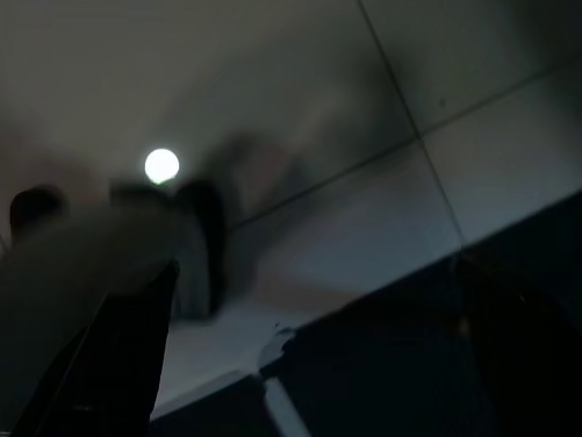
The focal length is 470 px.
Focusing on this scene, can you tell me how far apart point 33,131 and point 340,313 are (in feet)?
1.488

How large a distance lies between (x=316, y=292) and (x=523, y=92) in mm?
378

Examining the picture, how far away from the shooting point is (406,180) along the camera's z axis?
0.623 meters

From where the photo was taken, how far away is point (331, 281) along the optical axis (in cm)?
63.6

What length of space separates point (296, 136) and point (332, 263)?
0.570 ft

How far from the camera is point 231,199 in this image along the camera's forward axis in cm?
60.2

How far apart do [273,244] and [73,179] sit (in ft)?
0.866

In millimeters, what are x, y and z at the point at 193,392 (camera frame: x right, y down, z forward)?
(-132, 234, 645)

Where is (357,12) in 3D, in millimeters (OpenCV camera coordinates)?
(82, -256, 573)

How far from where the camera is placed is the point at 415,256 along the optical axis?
2.104 feet

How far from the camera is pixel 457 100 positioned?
23.77 inches

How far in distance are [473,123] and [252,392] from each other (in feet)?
1.520

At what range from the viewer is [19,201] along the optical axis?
558 mm

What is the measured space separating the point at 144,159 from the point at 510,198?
0.482 m

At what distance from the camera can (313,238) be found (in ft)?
2.049

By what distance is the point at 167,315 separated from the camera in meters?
0.107

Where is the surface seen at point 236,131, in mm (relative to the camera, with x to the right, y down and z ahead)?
(-69, -110, 589)

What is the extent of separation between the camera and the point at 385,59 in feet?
1.931
